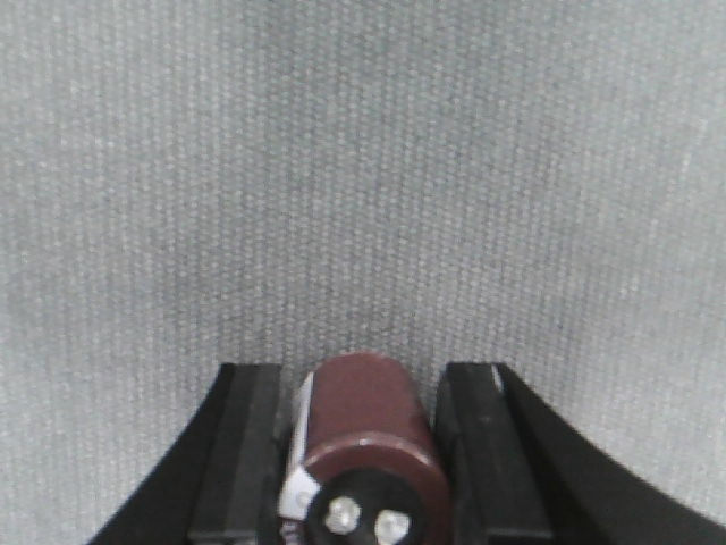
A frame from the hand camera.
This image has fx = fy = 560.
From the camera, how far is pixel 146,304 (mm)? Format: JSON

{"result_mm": 126}

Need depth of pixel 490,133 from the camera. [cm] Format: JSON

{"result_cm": 12.2}

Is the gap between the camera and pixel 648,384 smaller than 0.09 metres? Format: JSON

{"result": false}

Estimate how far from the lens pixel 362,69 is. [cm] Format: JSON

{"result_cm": 11.8}

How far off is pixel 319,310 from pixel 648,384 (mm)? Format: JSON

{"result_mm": 81}

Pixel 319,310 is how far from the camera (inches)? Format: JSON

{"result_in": 5.1}

